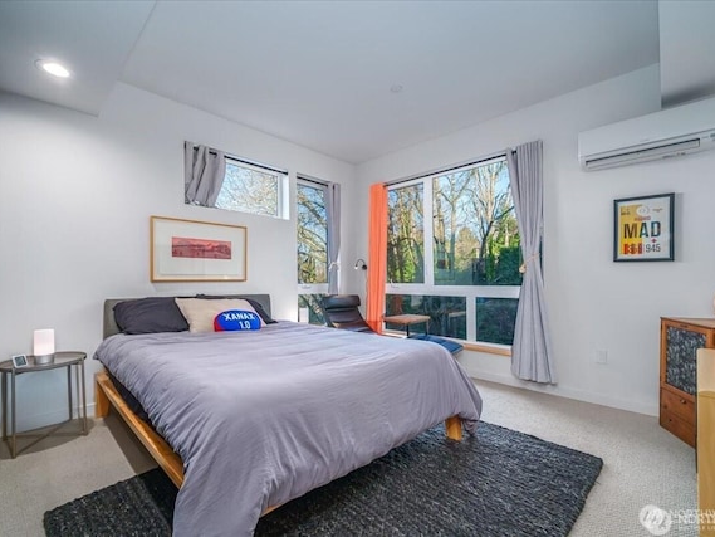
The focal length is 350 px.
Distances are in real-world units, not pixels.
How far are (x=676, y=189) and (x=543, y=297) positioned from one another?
4.14 ft

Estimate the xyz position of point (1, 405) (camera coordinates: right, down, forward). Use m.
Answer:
(-2.41, 0.93, 2.38)

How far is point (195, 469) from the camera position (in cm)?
121

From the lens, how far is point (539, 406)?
293cm

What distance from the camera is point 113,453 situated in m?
2.15

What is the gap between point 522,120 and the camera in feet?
11.2

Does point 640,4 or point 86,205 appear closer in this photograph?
point 640,4

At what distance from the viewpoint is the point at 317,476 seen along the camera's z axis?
1.41 m

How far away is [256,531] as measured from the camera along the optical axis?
57.9 inches

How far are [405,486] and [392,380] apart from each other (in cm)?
53

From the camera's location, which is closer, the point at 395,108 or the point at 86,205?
the point at 86,205

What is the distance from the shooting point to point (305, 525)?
4.94 ft

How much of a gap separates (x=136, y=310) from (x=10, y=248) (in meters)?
0.88

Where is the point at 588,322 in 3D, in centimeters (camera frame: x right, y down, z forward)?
(202, 47, 305)

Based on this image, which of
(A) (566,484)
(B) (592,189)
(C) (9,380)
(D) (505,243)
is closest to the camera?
(A) (566,484)

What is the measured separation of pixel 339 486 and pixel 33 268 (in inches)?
103

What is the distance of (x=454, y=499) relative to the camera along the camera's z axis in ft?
5.47

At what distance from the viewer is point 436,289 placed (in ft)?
13.8

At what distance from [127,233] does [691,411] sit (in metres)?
4.27

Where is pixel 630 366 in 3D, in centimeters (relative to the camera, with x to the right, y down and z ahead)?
(222, 80, 285)

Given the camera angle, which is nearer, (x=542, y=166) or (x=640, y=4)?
(x=640, y=4)

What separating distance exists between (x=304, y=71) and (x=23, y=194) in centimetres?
224

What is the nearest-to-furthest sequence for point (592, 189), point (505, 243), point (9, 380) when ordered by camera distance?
point (9, 380)
point (592, 189)
point (505, 243)
